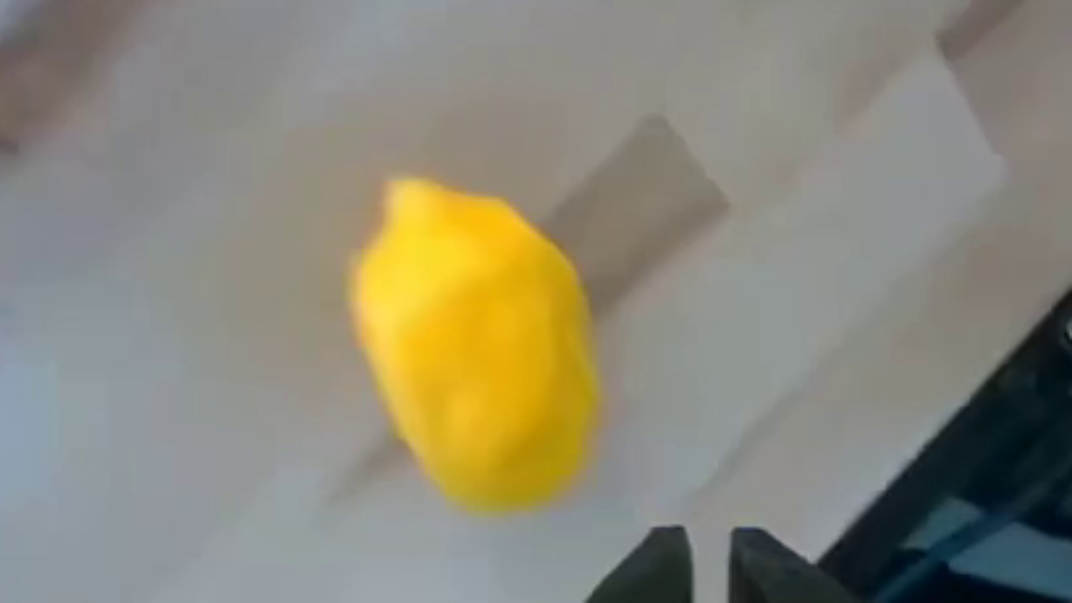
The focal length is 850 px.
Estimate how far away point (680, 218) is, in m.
0.209
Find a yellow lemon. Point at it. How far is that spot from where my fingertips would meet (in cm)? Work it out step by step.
Where the fingertips would meet: at (718, 572), depth ≈ 11.0 cm
Yellow lemon: at (467, 302), depth ≈ 15.1 cm
Forward = object depth - fingertip depth = 15.1 - 11.0 = 4.1 cm
Right of the fingertips ≈ -4.1 cm
Down from the fingertips ≈ -4.0 cm
Straight-line distance = sqrt(forward^2 + right^2 + down^2) = sqrt(4.1^2 + (-4.1)^2 + (-4.0)^2) = 7.0 cm
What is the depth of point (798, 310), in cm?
23.0
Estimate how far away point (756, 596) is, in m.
0.085
